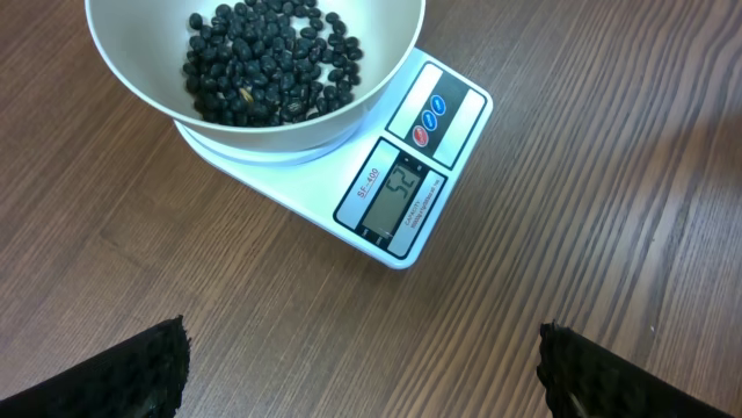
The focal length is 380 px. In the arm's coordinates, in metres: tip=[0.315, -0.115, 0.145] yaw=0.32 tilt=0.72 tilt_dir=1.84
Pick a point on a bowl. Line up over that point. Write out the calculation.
Bowl: at (140, 30)
Spot straight below the gripper: (358, 323)
Offset right in the picture ~ -0.124 m
Offset up in the picture ~ 0.156 m
Picture right, in the arm's axes = (cos(yaw), sin(yaw)) = (cos(0.32), sin(0.32)) = (0.949, 0.315)
Picture up, in the arm's axes = (-sin(yaw), cos(yaw)) = (-0.315, 0.949)
Move = offset right * picture right + offset up * picture up = -0.124 * (0.949, 0.315) + 0.156 * (-0.315, 0.949) = (-0.167, 0.109) m
Target = tip + move = (0.315, -0.115) + (-0.167, 0.109) = (0.148, -0.006) m
Length of the move = sqrt((-0.167)**2 + 0.109**2) = 0.199 m
Lined up before moving (within 0.02 m)? 0.199 >= 0.02, so no
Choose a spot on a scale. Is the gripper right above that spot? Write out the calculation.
Scale: at (366, 185)
Spot straight below the gripper: (358, 323)
Offset right in the picture ~ 0.004 m
Offset up in the picture ~ 0.089 m
Picture right, in the arm's axes = (cos(yaw), sin(yaw)) = (cos(0.32), sin(0.32)) = (0.949, 0.315)
Picture up, in the arm's axes = (-sin(yaw), cos(yaw)) = (-0.315, 0.949)
Move = offset right * picture right + offset up * picture up = 0.004 * (0.949, 0.315) + 0.089 * (-0.315, 0.949) = (-0.024, 0.086) m
Target = tip + move = (0.315, -0.115) + (-0.024, 0.086) = (0.291, -0.029) m
Length of the move = sqrt((-0.024)**2 + 0.086**2) = 0.089 m
Lined up (within 0.02 m)? 0.089 >= 0.02, so no
